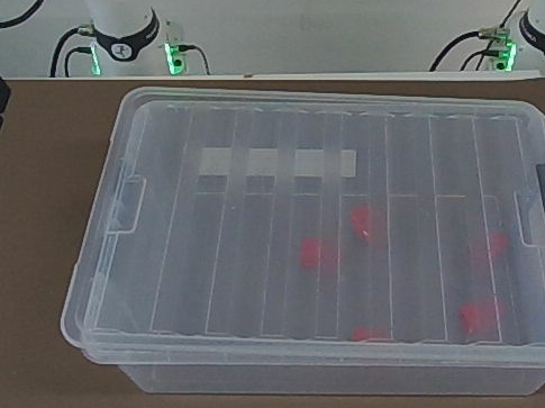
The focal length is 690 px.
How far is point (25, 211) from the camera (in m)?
1.067
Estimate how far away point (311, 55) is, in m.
2.018
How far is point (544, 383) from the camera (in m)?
0.913
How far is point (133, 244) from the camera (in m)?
0.830
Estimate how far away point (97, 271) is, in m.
0.801
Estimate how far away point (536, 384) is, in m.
0.915
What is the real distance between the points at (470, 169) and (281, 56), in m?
1.224
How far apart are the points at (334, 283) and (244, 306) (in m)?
0.105
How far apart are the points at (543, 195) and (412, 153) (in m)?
0.177
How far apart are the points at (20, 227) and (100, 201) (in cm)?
27.8
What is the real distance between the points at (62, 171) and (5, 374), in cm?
34.5
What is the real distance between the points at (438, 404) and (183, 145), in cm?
47.9
